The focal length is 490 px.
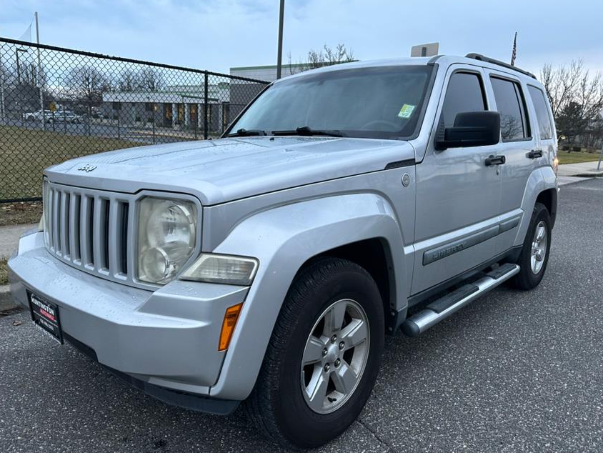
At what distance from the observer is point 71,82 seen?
8.92 meters

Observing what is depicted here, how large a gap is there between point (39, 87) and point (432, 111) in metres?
8.65

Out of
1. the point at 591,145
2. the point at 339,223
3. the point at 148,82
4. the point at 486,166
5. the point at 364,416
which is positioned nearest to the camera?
the point at 339,223

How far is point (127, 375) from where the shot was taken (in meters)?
2.00

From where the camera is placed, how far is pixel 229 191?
73.7 inches

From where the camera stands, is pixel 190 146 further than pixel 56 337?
Yes

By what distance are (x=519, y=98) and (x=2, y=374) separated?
174 inches

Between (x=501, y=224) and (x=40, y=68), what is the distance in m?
7.79

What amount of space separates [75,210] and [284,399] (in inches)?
51.7

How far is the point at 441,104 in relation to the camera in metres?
3.00

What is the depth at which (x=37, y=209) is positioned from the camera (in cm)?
686

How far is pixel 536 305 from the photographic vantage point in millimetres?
4390

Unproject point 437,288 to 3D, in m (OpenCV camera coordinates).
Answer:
(0.87, 0.39, 3.11)

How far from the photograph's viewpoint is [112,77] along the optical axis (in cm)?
918

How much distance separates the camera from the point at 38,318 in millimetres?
2366

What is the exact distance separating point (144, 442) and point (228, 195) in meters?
1.33

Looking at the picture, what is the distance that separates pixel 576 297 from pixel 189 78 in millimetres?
6933

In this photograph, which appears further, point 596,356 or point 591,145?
point 591,145

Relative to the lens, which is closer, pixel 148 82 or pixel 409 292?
pixel 409 292

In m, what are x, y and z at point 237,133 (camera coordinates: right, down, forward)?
(-0.48, -0.69, 3.65)

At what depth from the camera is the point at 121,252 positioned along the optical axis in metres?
2.05

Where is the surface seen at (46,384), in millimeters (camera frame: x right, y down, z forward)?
(-1481, 917, 2844)

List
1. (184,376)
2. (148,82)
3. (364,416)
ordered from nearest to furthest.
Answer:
1. (184,376)
2. (364,416)
3. (148,82)
